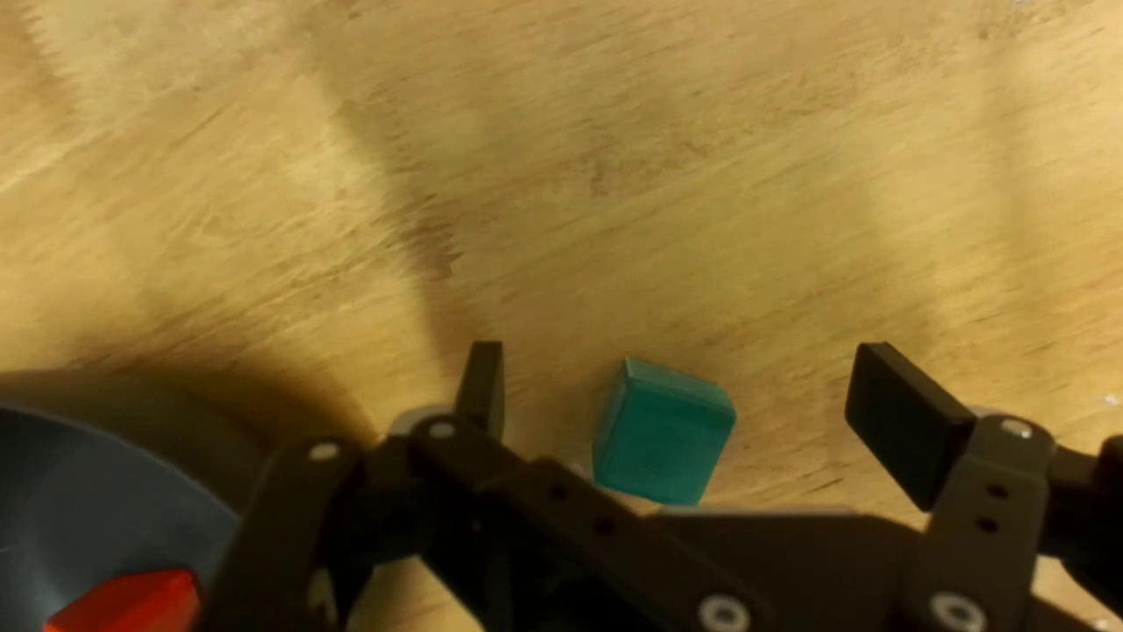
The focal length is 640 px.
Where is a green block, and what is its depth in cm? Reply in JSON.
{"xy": [668, 435], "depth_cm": 18.5}
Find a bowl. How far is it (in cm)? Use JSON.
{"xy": [88, 506], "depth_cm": 22.4}
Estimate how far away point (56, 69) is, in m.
0.187
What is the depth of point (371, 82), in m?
0.185
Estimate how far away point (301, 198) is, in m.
0.194
